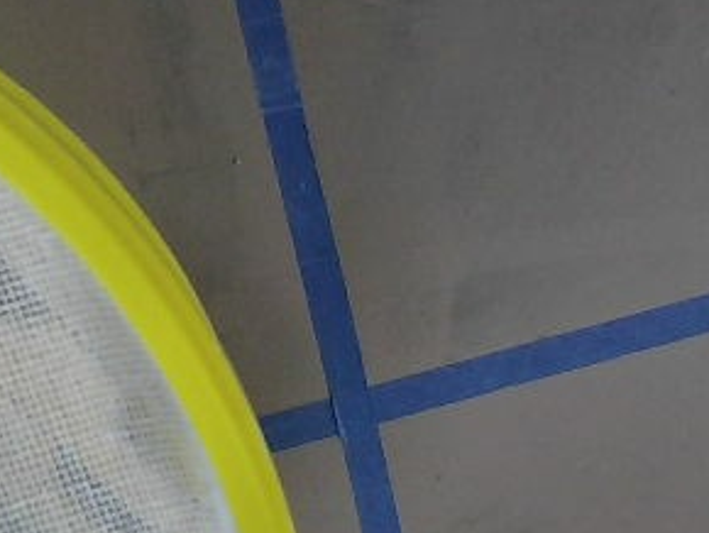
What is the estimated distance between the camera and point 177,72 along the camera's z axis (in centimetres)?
26.3

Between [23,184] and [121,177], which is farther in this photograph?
[121,177]

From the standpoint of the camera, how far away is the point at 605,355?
0.298 metres

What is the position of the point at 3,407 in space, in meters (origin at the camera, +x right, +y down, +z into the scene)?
(-0.064, 0.026, 0.201)

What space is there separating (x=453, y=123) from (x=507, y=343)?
0.057 meters

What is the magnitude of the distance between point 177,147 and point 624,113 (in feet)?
0.360

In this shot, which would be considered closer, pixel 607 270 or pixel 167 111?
pixel 167 111

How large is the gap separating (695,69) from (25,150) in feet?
0.643

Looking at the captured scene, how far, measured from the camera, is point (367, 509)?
0.288 m

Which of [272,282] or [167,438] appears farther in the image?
[272,282]

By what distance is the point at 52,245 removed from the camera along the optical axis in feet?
0.630

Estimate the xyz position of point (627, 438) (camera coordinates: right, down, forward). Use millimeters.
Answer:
(70, 45, 302)

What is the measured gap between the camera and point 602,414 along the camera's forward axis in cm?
30.0

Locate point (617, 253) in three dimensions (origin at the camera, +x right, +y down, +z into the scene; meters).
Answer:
(0.065, -0.003, 0.295)

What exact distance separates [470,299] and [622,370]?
45 millimetres

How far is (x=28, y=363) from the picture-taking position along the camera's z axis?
0.199 meters

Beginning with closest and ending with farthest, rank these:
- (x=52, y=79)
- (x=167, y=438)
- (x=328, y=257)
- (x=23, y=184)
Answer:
(x=23, y=184) → (x=167, y=438) → (x=52, y=79) → (x=328, y=257)

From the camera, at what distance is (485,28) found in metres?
0.279

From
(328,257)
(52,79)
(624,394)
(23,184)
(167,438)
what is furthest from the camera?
(624,394)

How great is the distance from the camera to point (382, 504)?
289 mm

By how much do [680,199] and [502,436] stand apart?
7.4 cm

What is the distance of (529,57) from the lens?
11.12 inches
